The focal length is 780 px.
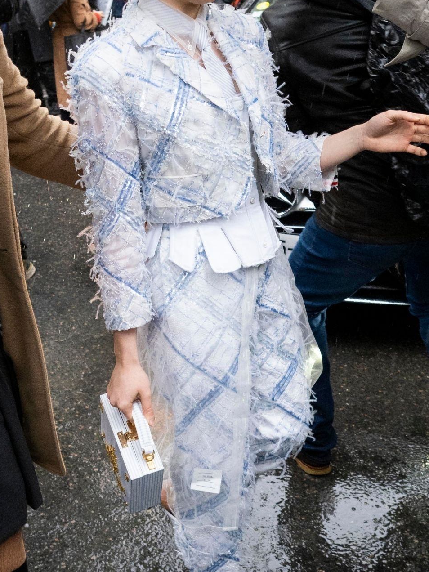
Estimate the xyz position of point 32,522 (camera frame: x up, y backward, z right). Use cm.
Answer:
(-82, -282, -63)

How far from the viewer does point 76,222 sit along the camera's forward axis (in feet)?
19.3

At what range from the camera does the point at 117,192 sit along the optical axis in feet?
5.90

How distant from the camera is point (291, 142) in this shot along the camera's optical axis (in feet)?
7.06

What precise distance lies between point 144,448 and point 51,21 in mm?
6684

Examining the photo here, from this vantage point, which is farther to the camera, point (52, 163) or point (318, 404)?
point (318, 404)

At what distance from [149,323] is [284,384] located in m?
0.40

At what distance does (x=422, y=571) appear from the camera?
2566mm

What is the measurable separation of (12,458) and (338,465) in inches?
68.2

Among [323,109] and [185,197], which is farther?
[323,109]

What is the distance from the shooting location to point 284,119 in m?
2.20

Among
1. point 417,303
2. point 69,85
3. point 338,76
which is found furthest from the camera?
point 417,303

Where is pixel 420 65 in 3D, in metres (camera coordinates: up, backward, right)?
(0.64, -2.22, 0.60)

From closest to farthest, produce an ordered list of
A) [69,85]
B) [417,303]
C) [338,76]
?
[69,85], [338,76], [417,303]

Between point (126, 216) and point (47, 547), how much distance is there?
1.40 meters

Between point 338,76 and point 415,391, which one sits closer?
point 338,76

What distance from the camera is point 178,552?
8.36 ft

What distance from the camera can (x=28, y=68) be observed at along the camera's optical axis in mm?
8197

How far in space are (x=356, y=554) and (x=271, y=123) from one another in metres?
1.49

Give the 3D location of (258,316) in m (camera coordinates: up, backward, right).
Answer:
(-0.08, -2.04, 0.12)

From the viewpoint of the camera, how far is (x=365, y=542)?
270cm

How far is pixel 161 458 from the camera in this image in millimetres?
1998

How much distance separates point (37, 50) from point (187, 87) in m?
6.36
